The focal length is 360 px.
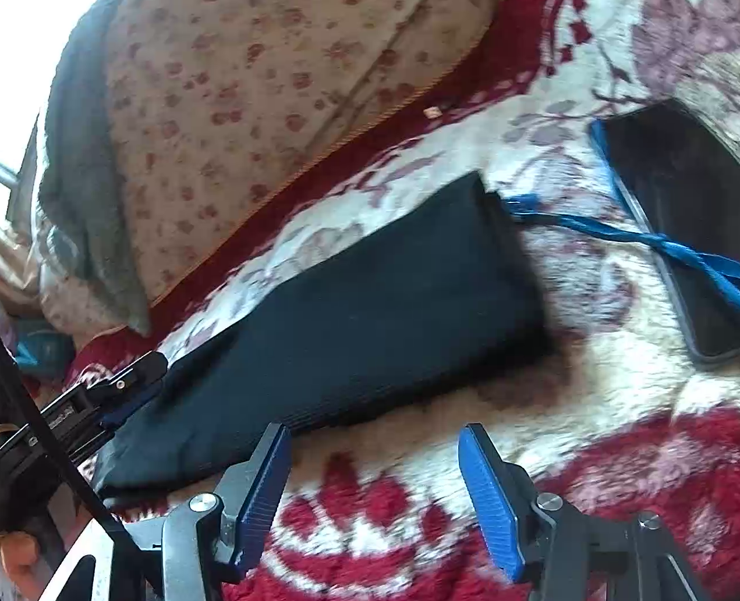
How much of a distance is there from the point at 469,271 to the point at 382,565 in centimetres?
13.3

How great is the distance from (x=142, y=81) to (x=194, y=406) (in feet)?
1.804

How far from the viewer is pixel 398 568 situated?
123mm

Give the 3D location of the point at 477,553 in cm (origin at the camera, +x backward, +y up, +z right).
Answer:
(-11.0, -9.7, 4.3)

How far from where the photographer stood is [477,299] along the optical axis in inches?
5.22

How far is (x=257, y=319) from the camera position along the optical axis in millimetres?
248

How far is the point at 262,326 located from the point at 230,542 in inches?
7.27

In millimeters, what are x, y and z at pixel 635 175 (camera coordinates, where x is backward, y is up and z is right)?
(-139, 69, 134)

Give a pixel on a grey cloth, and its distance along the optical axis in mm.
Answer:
(75, 207), 547 mm

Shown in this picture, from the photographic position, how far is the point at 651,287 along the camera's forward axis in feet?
0.378

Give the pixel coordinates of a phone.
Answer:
(711, 231)

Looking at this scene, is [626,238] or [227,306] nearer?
[626,238]

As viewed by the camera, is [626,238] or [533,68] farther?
[533,68]

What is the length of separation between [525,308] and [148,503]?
15.89 inches

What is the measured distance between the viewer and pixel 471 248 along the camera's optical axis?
146 mm

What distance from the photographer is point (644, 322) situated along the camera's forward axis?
112 millimetres

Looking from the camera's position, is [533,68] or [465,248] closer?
[465,248]

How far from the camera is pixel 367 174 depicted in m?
0.349

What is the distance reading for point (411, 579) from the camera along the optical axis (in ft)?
0.385
